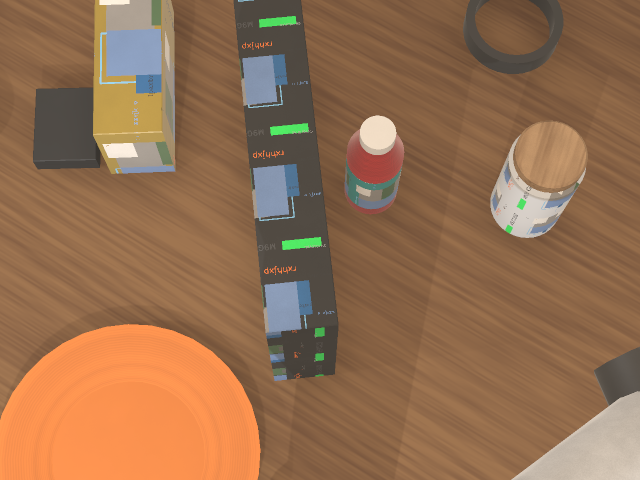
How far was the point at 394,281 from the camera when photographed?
1087mm

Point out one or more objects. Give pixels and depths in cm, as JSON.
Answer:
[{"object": "bottle", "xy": [373, 166], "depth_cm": 100.2}]

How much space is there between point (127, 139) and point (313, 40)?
0.23m

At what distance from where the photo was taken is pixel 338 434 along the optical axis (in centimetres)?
104.6

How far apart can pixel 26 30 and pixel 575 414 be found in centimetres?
63.5

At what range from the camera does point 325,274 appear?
2.902 feet

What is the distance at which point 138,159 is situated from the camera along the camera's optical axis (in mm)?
1083

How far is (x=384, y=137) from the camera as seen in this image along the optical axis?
3.208 feet

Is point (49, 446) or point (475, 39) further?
point (475, 39)

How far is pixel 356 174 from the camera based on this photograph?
1.02m

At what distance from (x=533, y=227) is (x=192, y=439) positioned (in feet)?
1.17

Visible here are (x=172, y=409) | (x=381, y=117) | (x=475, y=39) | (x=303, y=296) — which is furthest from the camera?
(x=475, y=39)

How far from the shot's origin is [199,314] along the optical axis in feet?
3.53

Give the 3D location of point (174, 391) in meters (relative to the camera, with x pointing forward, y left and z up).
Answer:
(1.051, 0.129, -0.134)

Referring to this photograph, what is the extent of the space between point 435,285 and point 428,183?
99 millimetres

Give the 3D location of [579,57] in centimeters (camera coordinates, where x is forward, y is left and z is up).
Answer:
(115.3, -25.2, 17.7)

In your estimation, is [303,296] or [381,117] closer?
[303,296]

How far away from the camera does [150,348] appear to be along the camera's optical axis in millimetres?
1055
